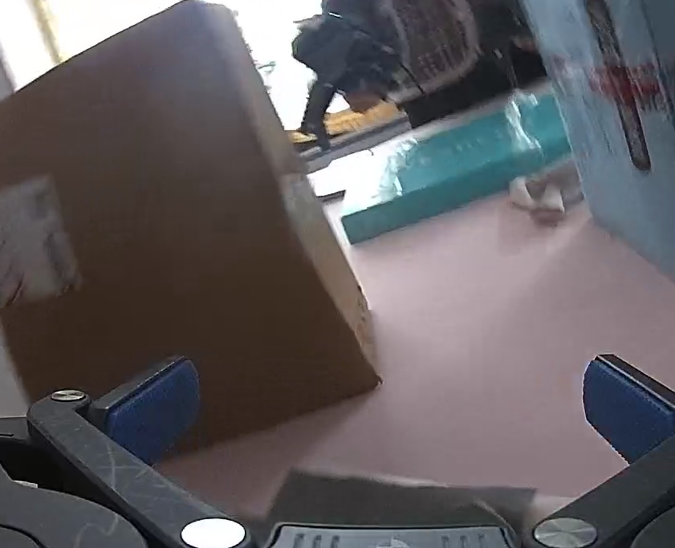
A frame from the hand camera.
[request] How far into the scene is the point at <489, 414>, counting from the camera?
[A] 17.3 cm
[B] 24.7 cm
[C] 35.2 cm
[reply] C
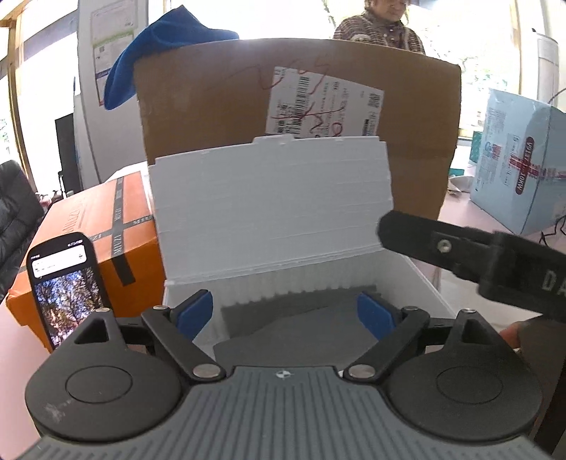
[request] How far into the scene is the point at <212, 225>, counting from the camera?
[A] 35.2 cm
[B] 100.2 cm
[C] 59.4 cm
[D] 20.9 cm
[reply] D
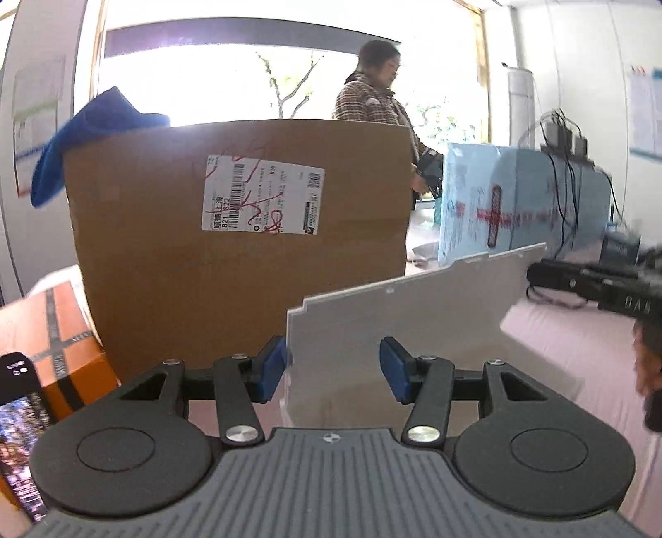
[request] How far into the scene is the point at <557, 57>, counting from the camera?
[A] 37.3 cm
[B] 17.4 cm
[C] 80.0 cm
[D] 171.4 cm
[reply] D
